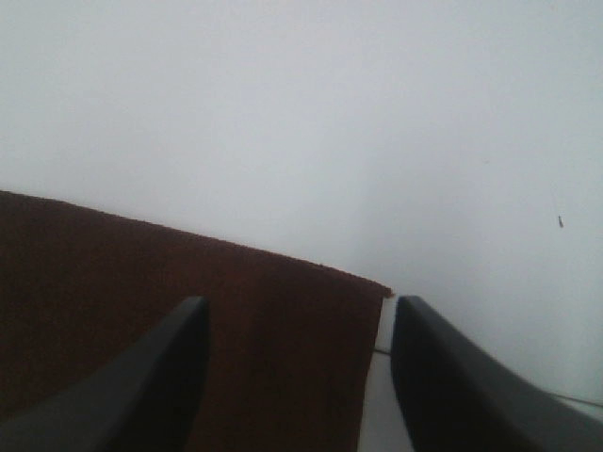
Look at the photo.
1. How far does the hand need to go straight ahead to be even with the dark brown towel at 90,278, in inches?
Around 3.1 in.
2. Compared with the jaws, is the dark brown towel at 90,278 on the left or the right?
Left.
